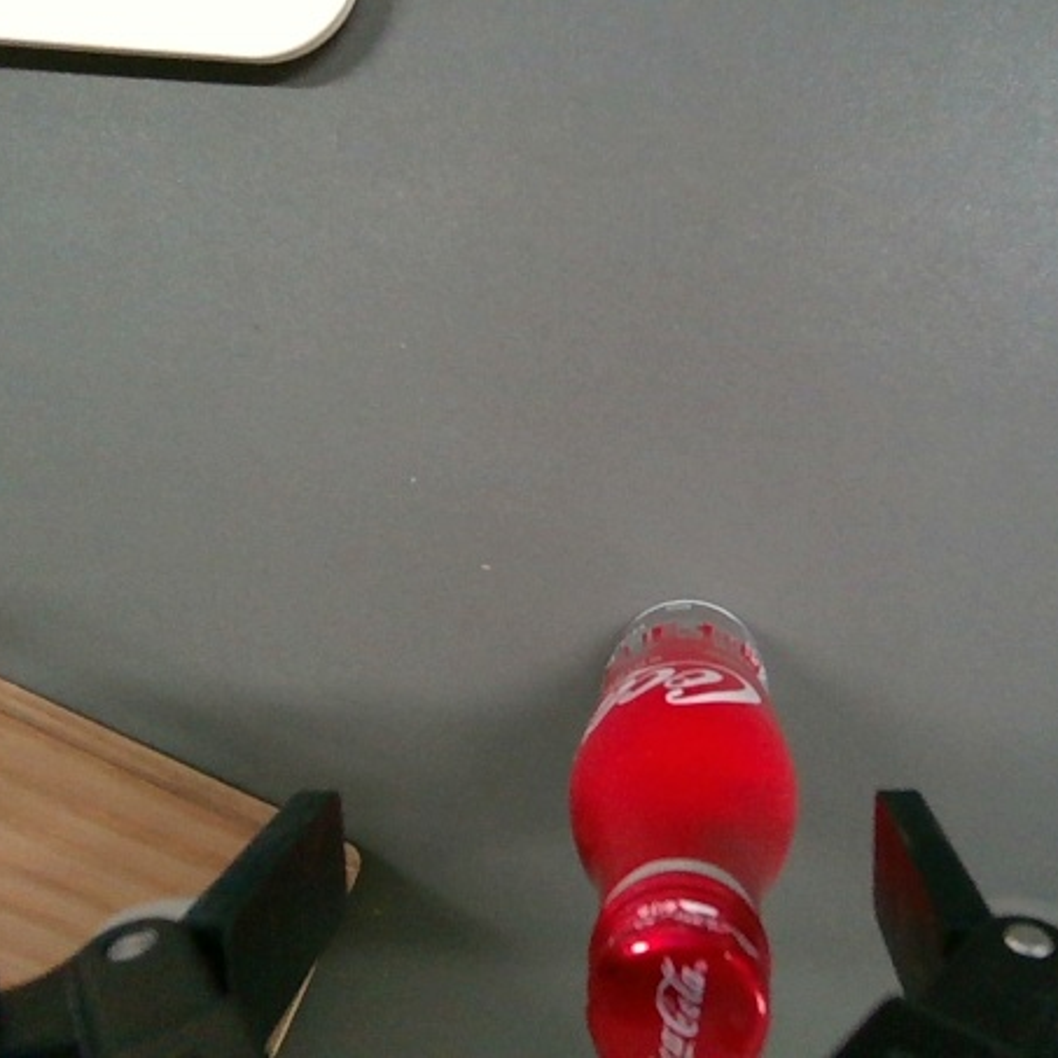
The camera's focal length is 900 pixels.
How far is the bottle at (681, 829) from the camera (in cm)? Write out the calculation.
True size ≈ 4.5 cm
Opposite edges: (573, 829), (792, 829)
Size in pixels = 792 − 573 = 219 px
Distance from the camera = focal length × true size ÷ size in pixels = 900 × 4.5 ÷ 219 = 18.5 cm
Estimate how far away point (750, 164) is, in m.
0.298
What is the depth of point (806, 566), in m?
0.309
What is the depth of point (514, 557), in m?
0.310
